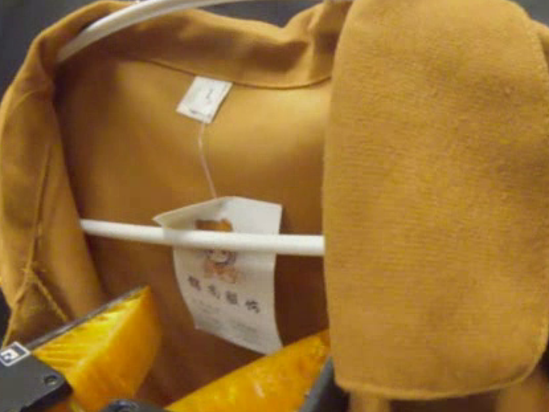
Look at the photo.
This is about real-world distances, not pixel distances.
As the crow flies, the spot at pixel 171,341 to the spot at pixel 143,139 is 9.6 centimeters.
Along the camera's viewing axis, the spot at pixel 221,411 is 9.1 centimeters out.
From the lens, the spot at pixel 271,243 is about 14.3 centimeters away.
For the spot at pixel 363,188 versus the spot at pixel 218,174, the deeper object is the spot at pixel 218,174.
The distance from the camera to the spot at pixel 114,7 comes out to 15.5 centimeters.
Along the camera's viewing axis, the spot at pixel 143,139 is 17.3 centimeters out.
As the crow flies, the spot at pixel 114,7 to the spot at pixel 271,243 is 12.7 centimeters.
